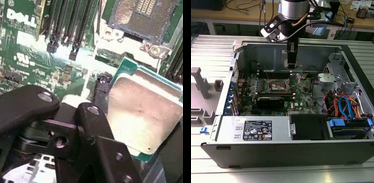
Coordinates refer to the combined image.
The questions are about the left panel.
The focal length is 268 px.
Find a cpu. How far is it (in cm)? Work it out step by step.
Position in the image: (143, 111)
Edge pixels: (108, 94), (172, 129)
Apparent span = sqrt((172 - 108)^2 + (129 - 94)^2) = 73 px
Physical span ≈ 4.2 cm
Depth = focal length * physical span / apparent span = 268 * 4.2 / 73 = 15.4 cm
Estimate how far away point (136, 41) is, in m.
0.242
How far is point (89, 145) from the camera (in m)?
0.094
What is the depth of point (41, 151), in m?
0.105
